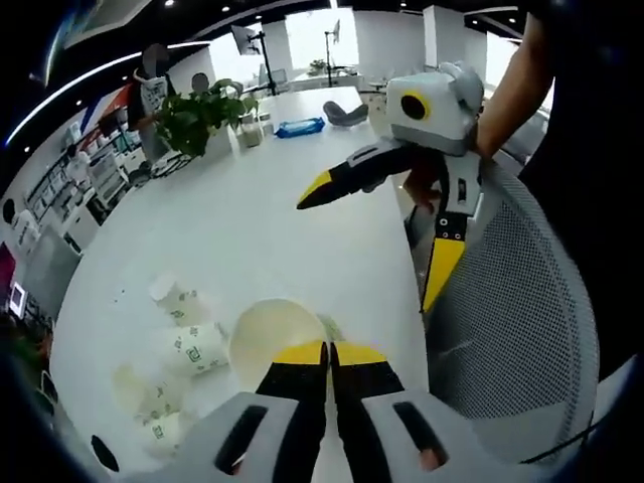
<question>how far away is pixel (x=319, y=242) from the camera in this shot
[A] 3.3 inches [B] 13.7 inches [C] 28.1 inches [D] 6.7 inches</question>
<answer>[B]</answer>
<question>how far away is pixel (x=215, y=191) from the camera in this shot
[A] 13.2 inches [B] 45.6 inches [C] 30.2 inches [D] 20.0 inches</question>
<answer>[D]</answer>
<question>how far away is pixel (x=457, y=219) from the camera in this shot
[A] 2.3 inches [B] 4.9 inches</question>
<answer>[B]</answer>
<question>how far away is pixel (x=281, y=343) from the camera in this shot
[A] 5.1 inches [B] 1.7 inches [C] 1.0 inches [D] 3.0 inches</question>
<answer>[A]</answer>
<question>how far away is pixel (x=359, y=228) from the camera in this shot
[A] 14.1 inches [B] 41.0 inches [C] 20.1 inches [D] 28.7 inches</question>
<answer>[A]</answer>
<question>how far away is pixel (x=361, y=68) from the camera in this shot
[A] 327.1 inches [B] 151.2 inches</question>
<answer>[B]</answer>
